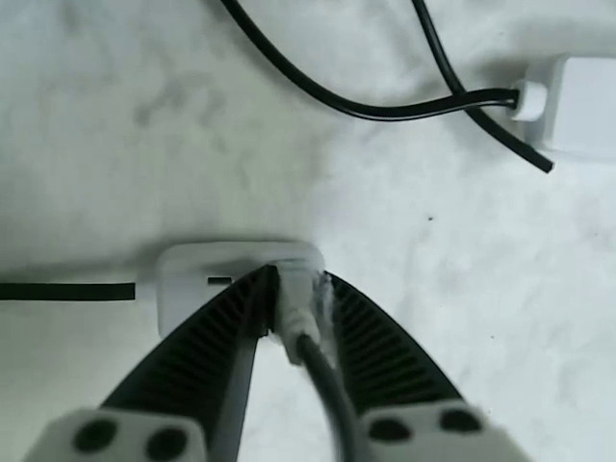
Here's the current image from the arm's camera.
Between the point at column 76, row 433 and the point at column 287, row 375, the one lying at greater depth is the point at column 287, row 375.
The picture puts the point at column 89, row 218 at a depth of 160 mm.
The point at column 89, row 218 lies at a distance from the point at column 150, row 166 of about 31 mm.
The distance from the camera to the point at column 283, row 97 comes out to 154 mm.
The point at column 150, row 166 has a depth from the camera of 157 mm.
